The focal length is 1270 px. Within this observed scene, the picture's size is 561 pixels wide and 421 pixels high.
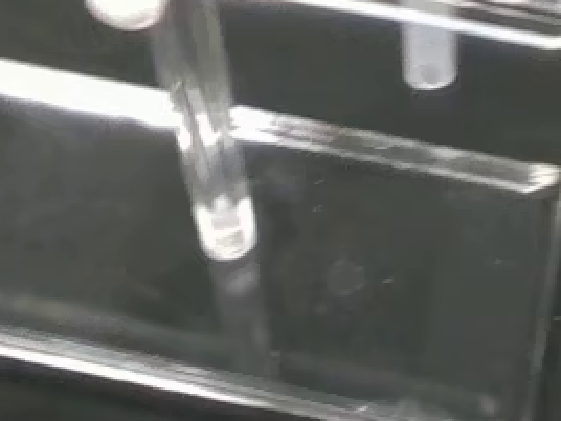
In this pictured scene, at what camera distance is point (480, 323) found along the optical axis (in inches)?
14.86

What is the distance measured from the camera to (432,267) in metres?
0.39

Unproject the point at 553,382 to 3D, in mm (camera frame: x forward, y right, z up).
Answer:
(368, 80, -50)

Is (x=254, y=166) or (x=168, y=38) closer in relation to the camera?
(x=168, y=38)

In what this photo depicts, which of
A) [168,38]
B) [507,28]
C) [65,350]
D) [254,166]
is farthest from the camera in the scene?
[254,166]

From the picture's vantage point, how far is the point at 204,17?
11.55 inches

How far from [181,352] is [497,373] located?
93 millimetres

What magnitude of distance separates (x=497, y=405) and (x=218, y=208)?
0.10 m

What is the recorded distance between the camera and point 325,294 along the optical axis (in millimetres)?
386

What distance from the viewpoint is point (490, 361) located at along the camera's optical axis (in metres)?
0.37

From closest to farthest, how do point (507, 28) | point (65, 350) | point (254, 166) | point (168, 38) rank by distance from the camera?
point (507, 28), point (168, 38), point (65, 350), point (254, 166)

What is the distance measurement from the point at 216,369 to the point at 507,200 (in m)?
0.10

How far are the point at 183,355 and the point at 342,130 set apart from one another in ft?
0.30

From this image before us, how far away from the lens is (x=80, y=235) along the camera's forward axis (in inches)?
15.83

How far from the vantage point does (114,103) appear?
0.43 metres

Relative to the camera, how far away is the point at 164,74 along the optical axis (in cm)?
31.0

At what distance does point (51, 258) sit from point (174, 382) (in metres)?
0.06

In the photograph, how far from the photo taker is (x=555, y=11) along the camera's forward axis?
0.21 meters

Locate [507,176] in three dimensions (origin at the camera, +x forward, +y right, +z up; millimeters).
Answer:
(403, 72, 11)

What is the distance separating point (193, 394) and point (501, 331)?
9.2 cm

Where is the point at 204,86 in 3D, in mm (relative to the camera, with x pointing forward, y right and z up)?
(316, -19, 30)

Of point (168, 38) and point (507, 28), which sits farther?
point (168, 38)

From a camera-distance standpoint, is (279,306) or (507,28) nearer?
(507,28)
